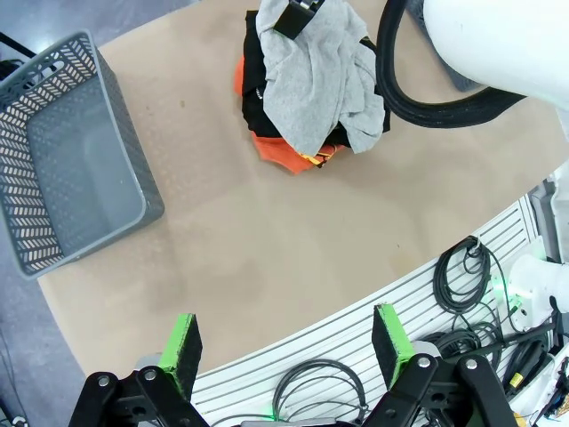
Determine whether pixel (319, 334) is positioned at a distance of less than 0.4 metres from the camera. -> nope
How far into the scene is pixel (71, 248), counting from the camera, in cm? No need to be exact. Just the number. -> 45
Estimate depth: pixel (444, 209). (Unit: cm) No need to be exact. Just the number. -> 52
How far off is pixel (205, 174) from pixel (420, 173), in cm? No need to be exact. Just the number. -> 36
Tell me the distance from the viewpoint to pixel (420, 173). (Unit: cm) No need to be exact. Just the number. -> 52
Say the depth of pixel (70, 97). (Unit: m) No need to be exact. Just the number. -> 0.45
